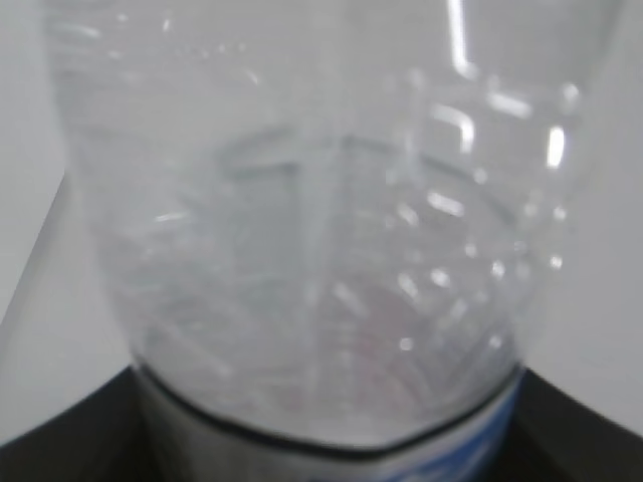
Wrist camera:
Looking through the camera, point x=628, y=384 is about 17.1 centimeters away.
